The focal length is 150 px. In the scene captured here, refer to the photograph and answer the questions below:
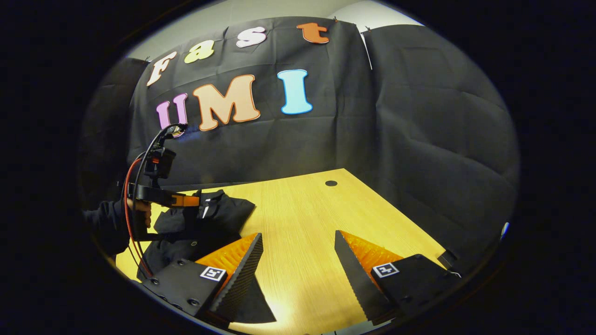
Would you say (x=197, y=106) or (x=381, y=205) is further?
(x=197, y=106)

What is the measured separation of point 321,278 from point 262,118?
2.626 ft

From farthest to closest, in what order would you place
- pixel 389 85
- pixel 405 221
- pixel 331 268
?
pixel 389 85 > pixel 405 221 > pixel 331 268

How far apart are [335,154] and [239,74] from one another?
75.7 cm

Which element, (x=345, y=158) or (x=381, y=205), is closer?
(x=381, y=205)

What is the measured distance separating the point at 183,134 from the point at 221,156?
31.8cm

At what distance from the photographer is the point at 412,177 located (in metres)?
0.612

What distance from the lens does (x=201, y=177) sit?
0.849m

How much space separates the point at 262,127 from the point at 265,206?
49.3 centimetres

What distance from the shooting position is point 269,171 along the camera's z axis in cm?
85.8

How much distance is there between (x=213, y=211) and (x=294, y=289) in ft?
1.422

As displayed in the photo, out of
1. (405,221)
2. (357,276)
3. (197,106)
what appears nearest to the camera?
(357,276)

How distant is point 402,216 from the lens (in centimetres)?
36.6

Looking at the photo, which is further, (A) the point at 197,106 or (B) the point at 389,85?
(A) the point at 197,106

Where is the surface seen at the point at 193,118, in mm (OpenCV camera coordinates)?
(-590, -419, 679)

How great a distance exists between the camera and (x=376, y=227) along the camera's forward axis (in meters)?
0.353

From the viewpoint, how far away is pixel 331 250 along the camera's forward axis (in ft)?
1.009

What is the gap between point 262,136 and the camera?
77.5cm

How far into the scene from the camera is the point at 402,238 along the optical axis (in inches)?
11.47

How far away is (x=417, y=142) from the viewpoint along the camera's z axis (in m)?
0.524

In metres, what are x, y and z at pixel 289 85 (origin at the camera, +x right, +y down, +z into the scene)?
(-0.030, -0.572, 0.652)

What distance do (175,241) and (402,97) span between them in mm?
1150

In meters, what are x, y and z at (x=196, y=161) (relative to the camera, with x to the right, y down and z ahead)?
(-0.607, -0.148, 0.801)
